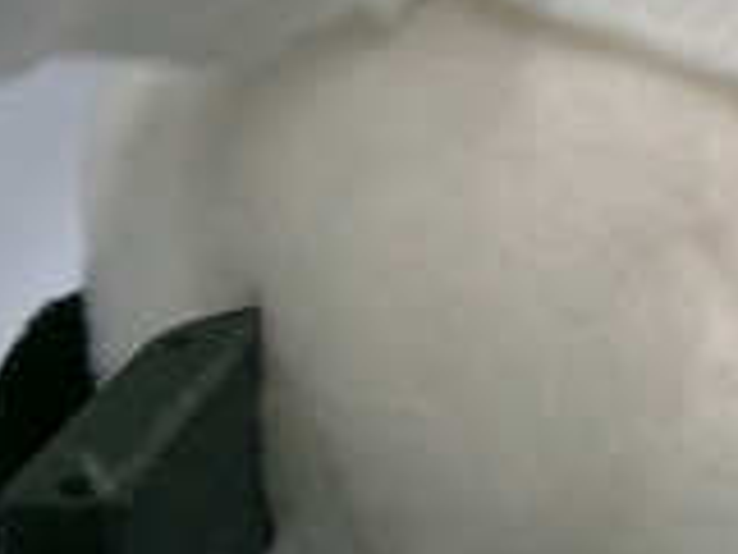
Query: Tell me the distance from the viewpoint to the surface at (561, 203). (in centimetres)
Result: about 9.9 centimetres
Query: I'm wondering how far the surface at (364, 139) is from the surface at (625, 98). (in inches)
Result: about 1.1 inches
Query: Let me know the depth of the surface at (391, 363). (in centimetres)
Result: about 10.3 centimetres
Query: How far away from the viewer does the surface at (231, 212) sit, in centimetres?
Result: about 10.7 centimetres
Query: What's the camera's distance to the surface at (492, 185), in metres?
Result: about 0.101 metres
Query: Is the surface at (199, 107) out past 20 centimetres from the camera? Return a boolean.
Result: false
